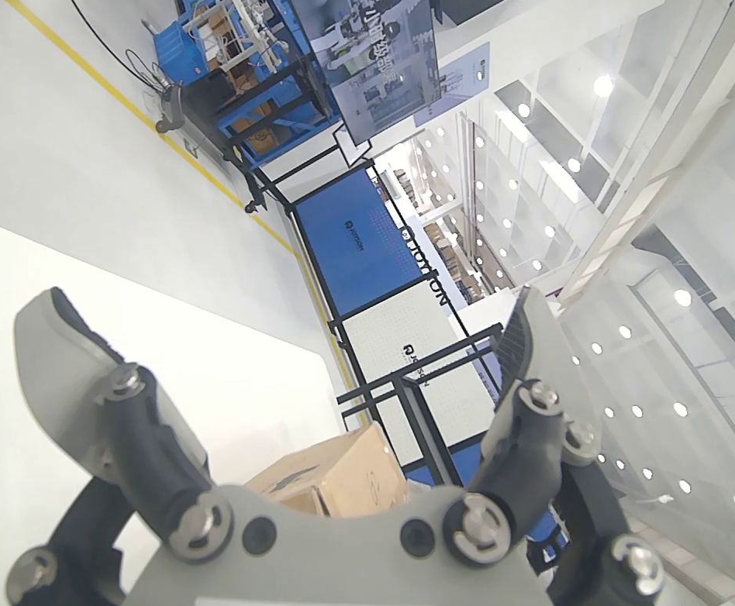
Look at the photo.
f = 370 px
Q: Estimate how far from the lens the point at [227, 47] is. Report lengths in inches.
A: 97.9 inches
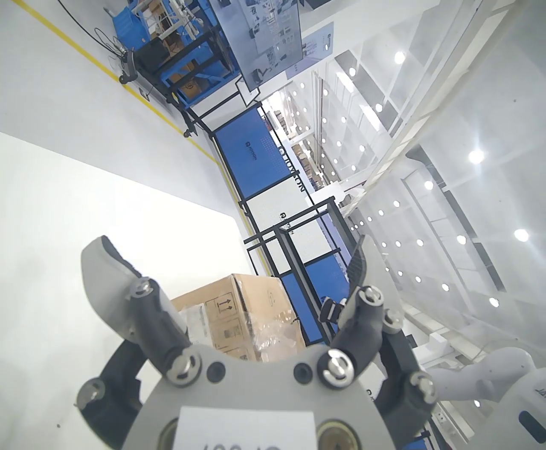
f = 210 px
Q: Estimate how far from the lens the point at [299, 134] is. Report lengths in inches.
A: 202.1 inches
